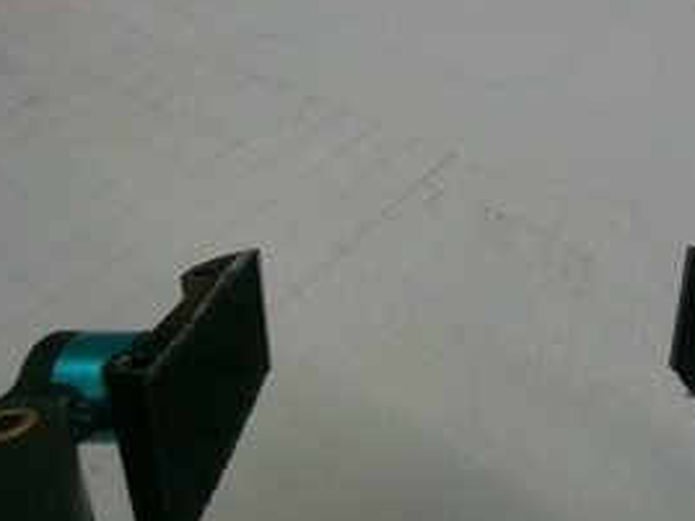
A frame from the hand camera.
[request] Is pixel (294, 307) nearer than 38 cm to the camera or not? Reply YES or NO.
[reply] YES
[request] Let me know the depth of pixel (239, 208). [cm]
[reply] 21.4 cm
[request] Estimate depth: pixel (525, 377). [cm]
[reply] 15.4 cm
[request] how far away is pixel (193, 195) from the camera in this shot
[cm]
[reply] 22.2 cm
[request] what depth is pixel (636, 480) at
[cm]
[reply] 13.0 cm
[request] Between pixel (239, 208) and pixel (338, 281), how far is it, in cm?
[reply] 5.4 cm
